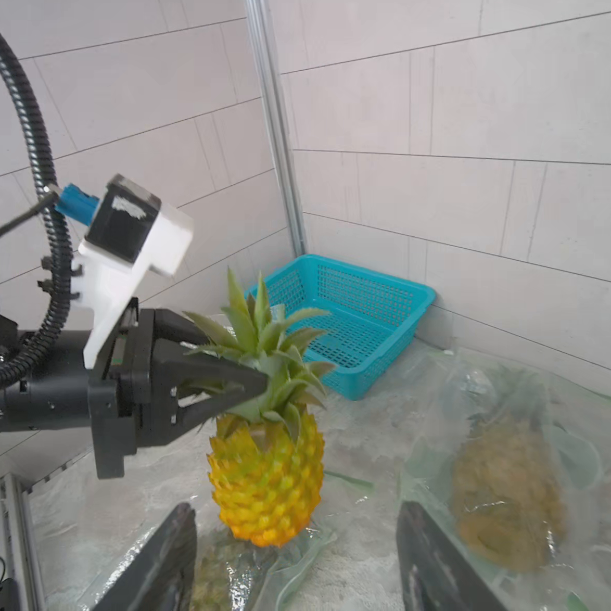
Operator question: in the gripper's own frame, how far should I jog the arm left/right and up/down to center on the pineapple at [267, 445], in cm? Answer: Move 2.4 cm left and 11.8 cm down.
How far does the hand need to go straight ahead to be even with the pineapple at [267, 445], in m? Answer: 0.142 m more.
